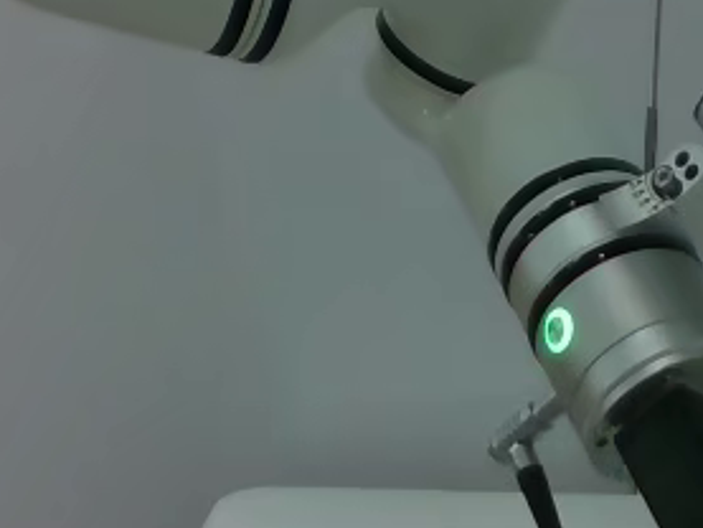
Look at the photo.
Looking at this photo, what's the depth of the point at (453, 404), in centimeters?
approx. 82.8 cm
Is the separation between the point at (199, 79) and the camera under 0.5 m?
no
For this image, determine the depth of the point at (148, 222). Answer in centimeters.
approx. 82.3 cm
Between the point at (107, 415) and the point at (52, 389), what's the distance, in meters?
approx. 0.033 m
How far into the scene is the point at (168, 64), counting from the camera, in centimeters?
approx. 80.0 cm
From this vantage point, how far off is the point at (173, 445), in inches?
approx. 33.6 in
